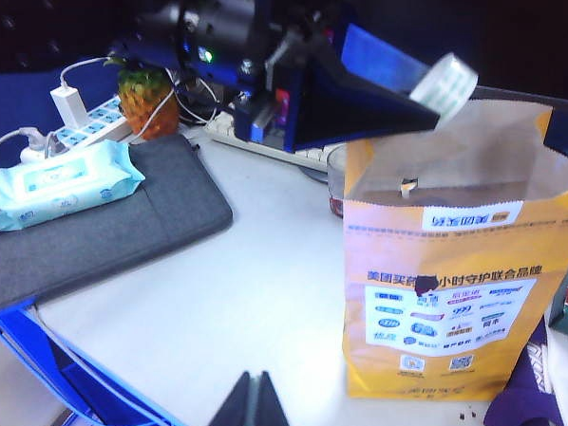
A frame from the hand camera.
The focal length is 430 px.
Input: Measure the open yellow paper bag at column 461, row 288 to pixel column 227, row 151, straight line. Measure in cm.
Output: approximately 58.0 centimetres
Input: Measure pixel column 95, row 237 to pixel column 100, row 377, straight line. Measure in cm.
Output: approximately 19.7 centimetres
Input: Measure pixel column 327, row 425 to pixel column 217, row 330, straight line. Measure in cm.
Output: approximately 16.8 centimetres
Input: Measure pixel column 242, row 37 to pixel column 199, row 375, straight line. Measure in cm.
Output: approximately 37.0 centimetres
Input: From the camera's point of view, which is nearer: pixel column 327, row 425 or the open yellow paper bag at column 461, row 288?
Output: the open yellow paper bag at column 461, row 288
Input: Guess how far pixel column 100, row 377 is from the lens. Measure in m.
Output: approximately 0.514 metres
